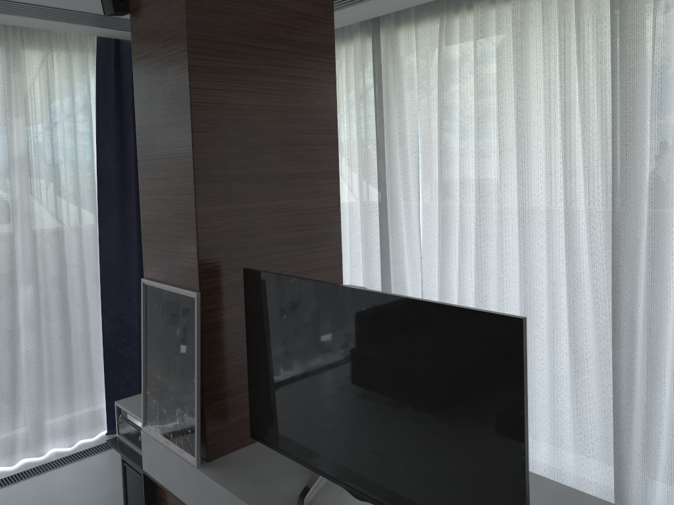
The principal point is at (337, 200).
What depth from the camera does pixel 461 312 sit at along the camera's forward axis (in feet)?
5.21

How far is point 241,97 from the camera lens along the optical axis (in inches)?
96.1

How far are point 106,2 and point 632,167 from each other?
2.43 meters

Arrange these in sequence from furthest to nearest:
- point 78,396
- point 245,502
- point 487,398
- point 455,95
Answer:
point 78,396 → point 455,95 → point 245,502 → point 487,398

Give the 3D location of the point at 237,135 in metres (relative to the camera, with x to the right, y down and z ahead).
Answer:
(-0.41, -0.27, 2.43)

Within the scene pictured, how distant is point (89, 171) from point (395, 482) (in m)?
2.75

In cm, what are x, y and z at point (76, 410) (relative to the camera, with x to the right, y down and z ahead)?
(-163, 132, 364)

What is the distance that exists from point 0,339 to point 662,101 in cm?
363

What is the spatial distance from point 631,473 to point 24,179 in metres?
3.52

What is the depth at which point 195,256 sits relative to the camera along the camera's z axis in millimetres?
2323

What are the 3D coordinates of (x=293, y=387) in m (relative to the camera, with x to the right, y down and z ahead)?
(-0.16, 0.69, 2.16)

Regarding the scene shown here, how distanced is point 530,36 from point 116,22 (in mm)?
2255

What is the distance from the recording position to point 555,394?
2839mm

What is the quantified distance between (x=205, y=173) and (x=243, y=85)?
1.37 ft

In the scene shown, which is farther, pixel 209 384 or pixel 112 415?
pixel 112 415

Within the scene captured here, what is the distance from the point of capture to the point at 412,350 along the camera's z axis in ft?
5.66

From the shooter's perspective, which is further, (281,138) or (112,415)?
(112,415)

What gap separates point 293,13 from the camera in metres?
2.62

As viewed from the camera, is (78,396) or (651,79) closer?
(651,79)

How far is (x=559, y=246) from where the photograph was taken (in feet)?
9.22

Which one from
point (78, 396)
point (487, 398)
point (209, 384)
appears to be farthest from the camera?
point (78, 396)

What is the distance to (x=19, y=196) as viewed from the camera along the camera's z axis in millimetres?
3416

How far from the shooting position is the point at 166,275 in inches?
99.0
